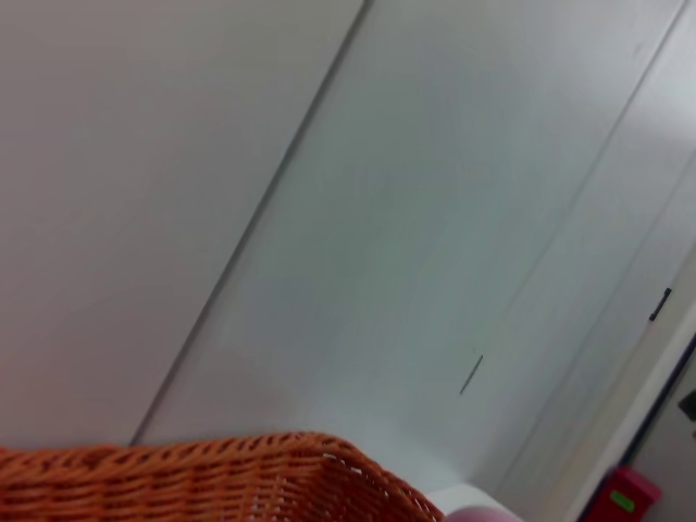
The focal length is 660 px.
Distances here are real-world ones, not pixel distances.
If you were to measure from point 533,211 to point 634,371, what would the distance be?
0.772 meters

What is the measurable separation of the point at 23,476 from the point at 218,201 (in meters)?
0.126

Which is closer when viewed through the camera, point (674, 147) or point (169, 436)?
point (169, 436)

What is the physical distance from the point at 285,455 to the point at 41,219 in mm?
206

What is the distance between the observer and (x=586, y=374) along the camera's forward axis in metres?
1.007

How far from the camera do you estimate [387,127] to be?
347 millimetres

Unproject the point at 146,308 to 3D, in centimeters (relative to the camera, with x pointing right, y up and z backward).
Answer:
(-8.1, -1.9, -27.8)

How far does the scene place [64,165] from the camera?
0.725ft

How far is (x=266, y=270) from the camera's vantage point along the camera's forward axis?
1.071ft

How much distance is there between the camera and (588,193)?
0.643m

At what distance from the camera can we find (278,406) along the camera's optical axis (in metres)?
0.394

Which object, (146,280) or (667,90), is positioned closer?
(146,280)

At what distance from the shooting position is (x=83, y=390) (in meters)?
0.272

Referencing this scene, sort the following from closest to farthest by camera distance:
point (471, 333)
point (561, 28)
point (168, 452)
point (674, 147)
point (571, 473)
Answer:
point (168, 452) → point (561, 28) → point (471, 333) → point (674, 147) → point (571, 473)

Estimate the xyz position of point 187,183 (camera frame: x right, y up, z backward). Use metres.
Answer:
(-0.061, 0.032, -0.264)

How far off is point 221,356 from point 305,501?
0.394 ft

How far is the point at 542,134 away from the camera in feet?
1.634

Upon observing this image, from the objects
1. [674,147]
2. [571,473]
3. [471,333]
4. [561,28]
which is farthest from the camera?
[571,473]

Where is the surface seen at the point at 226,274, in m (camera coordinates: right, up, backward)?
(-0.053, -0.005, -0.306)

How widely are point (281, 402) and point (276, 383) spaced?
0.020 meters

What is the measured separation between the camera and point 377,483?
1.287 ft

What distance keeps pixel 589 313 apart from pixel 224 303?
66.6cm

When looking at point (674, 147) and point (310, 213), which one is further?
point (674, 147)
